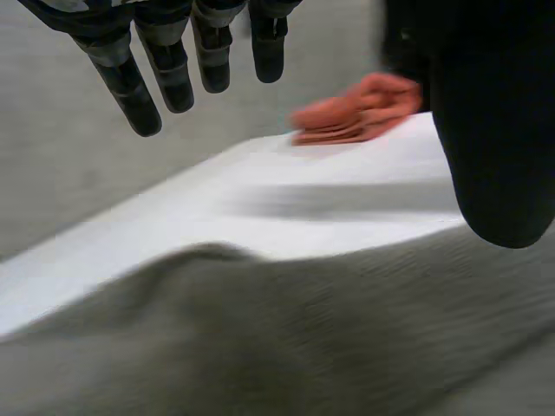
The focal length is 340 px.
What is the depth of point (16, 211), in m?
0.583
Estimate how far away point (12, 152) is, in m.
0.576
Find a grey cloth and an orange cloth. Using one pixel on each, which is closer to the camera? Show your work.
Grey cloth: pixel (432, 325), depth ≈ 19.1 cm
Orange cloth: pixel (378, 103), depth ≈ 58.6 cm
Compare the depths: 19.1 < 58.6
Answer: grey cloth
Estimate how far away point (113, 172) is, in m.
0.703
